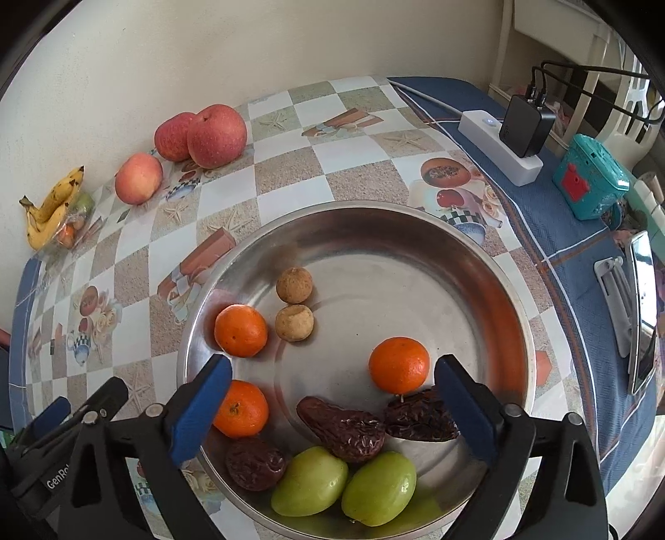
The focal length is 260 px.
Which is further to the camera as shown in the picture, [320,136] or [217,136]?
[320,136]

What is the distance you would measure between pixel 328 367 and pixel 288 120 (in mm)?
307

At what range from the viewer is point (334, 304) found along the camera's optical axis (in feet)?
0.59

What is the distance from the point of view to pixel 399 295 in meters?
0.18

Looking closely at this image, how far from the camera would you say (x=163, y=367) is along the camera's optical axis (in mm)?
175

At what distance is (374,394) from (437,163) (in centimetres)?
21.0

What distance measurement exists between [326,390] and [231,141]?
26.1cm

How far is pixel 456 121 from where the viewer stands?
0.850 feet

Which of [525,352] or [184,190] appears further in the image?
[184,190]

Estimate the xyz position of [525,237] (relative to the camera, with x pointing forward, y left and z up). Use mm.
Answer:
(181, -178, 44)

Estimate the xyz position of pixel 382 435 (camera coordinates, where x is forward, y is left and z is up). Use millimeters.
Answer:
(123, -29, -84)

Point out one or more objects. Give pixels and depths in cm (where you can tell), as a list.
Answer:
- steel bowl (416, 241): 17.4 cm
- stand (612, 305)
- white power strip (499, 146): 20.5 cm
- teal box (589, 178)

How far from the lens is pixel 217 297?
0.17 metres

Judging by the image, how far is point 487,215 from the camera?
7.52 inches

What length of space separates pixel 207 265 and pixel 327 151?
0.16 m

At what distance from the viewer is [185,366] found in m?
0.14

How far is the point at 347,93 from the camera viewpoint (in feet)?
0.95
